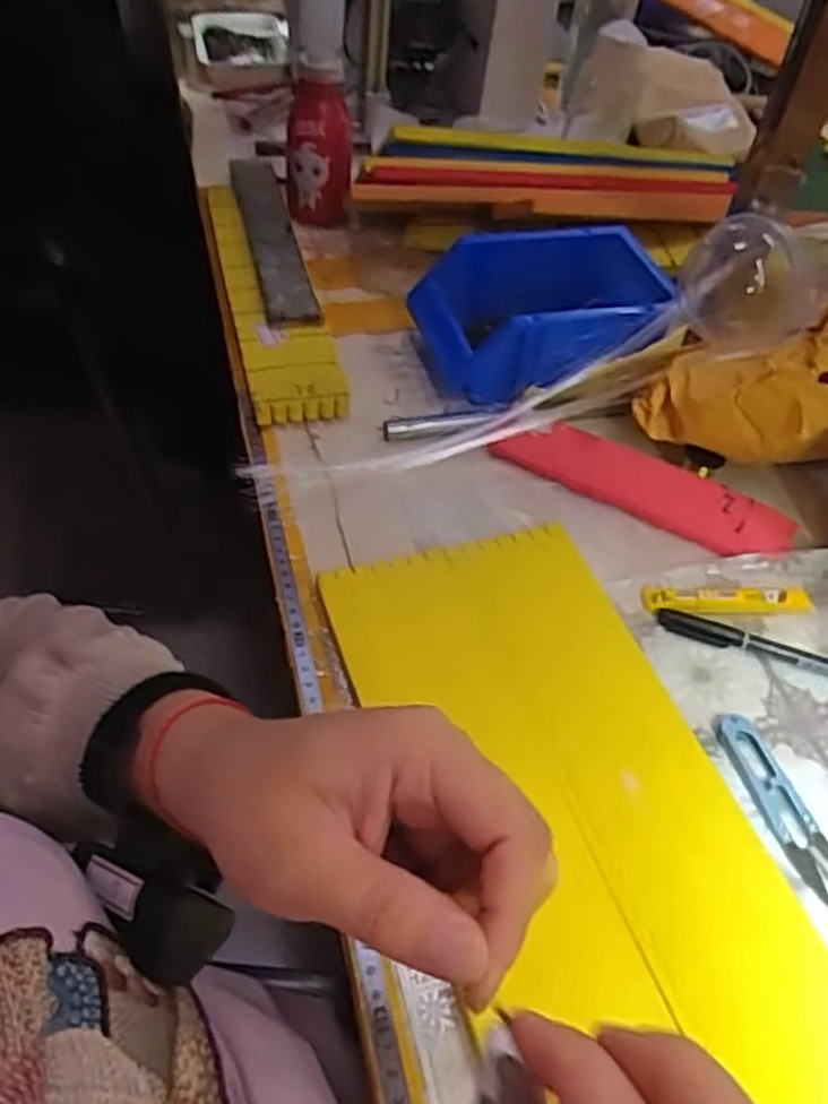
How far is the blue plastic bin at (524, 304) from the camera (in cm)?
67.9
